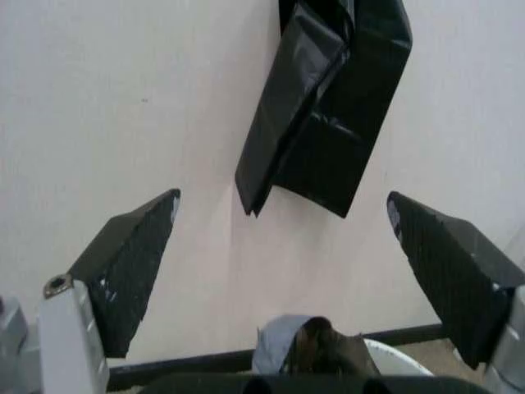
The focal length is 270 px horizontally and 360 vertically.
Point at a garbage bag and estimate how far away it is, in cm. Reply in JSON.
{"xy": [340, 61], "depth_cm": 35.4}
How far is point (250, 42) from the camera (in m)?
0.41
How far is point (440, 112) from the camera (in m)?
0.58
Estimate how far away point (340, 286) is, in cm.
68.6
